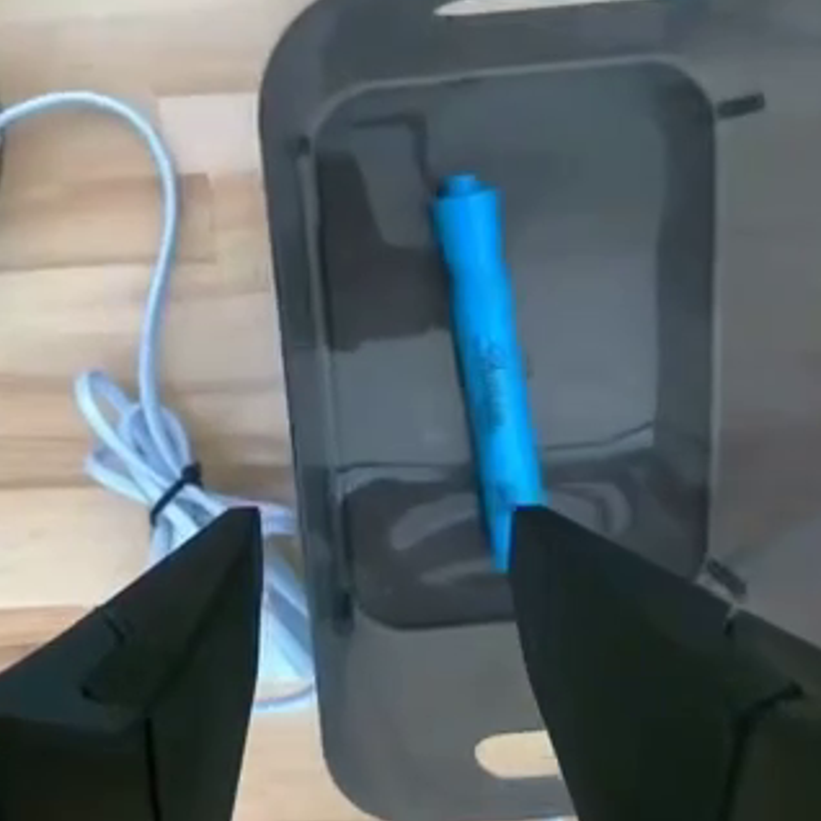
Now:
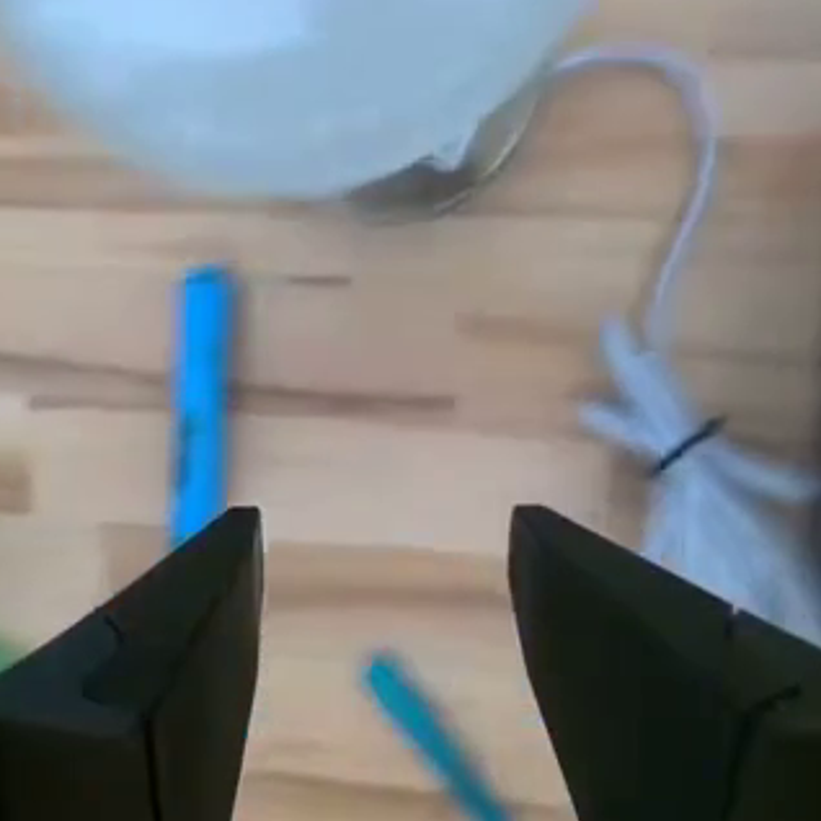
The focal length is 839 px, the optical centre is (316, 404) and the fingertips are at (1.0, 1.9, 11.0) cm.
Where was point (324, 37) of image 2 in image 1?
out of view
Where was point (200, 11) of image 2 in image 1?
out of view
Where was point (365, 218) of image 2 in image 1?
out of view
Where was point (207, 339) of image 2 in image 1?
out of view
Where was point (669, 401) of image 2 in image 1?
[159, 445]
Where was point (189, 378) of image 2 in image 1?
out of view
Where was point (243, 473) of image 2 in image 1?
out of view
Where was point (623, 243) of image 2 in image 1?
[110, 289]
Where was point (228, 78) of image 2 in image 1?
out of view
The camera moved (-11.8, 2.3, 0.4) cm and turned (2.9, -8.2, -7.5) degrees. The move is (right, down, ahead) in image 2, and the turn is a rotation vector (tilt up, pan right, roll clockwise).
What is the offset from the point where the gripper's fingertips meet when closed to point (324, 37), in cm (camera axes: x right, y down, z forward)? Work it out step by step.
In image 1: out of view, so can't triangulate
Estimated depth ≈ 10.8 cm
Right of the camera = (x - centre x) · depth / focal length = (324 - 316) · 10.8 / 839 = 0.1 cm
Down from the camera = (y - centre y) · depth / focal length = (37 - 404) · 10.8 / 839 = -4.7 cm
Offset = (right, down, depth) - fingertips = (0.1, -4.7, 10.8) - (1.0, 1.9, 11.0) = (-0.9, -6.6, -0.2) cm
Would the fingertips close on that exact spot? no
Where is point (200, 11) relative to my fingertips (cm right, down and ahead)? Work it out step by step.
In image 1: out of view, so can't triangulate
Estimated depth ≈ 10.8 cm
Right of the camera = (x - centre x) · depth / focal length = (200 - 316) · 10.8 / 839 = -1.5 cm
Down from the camera = (y - centre y) · depth / focal length = (11 - 404) · 10.8 / 839 = -5.1 cm
Offset = (right, down, depth) - fingertips = (-1.5, -5.1, 10.8) - (1.0, 1.9, 11.0) = (-2.5, -7.0, -0.2) cm
Would the fingertips close on that exact spot? no
